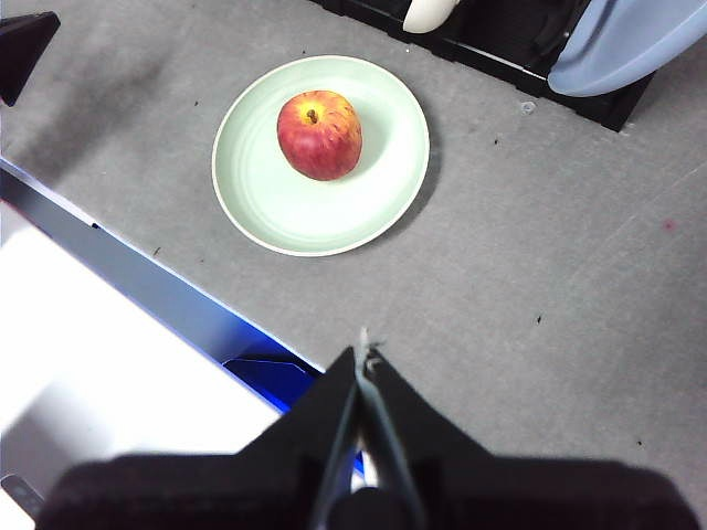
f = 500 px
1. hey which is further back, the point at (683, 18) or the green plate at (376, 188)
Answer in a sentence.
Of the point at (683, 18) and the green plate at (376, 188), the camera is farther from the green plate at (376, 188).
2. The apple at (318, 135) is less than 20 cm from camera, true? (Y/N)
N
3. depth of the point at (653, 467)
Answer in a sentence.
The z-distance from the camera to the point at (653, 467) is 36.5 cm.
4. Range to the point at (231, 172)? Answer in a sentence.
The distance between the lens and the point at (231, 172) is 46.4 cm.
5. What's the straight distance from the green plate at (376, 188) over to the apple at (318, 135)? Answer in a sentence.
The green plate at (376, 188) and the apple at (318, 135) are 7.9 cm apart.
